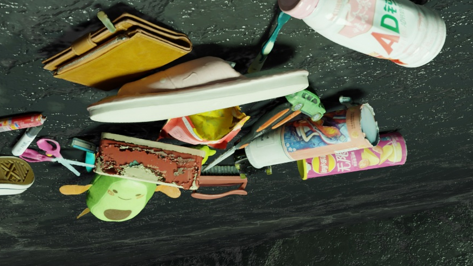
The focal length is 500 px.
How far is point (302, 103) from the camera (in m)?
0.709
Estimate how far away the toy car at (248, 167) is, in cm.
103.9
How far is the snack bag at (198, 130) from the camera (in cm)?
77.8
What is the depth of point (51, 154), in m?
0.838
